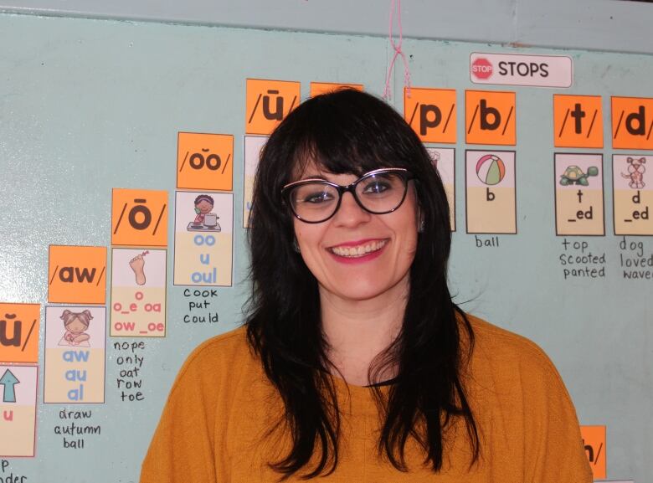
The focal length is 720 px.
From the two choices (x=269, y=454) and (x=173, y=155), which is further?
(x=173, y=155)

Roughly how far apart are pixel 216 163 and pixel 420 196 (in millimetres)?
416

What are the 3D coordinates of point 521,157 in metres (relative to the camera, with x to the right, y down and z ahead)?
(0.39, -0.17, 1.44)

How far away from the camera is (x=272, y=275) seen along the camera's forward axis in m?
1.23

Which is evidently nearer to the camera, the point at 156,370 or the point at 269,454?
the point at 269,454

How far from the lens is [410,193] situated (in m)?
1.13

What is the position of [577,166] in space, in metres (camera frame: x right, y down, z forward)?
(0.51, -0.15, 1.45)

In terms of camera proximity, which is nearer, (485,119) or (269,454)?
(269,454)

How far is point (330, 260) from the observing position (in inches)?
44.1

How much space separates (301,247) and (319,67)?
1.39 feet

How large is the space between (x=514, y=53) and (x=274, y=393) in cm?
84

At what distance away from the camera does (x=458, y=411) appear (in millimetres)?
1110

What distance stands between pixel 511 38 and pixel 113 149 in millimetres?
809

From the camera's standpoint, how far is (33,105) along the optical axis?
4.25ft

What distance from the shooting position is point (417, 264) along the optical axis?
1.21 meters

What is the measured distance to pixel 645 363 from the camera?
1.43 meters

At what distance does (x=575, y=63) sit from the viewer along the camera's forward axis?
147 cm

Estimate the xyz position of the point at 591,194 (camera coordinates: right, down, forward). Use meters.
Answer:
(0.54, -0.09, 1.45)

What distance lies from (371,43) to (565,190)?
49cm

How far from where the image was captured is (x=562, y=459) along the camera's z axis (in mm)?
1119
